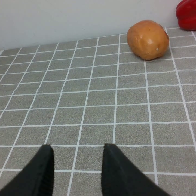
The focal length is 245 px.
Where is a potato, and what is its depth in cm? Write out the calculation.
Position in the image: (147, 39)
Edges: (137, 22), (158, 57)
Apparent size = sqrt((158 - 137)^2 + (57 - 22)^2) = 41 px
Actual size ≈ 7.3 cm
Depth = focal length * actual size / apparent size = 245 * 7.3 / 41 = 43.6 cm
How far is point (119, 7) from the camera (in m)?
0.500
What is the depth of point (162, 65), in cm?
41.4
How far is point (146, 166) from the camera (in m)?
0.277
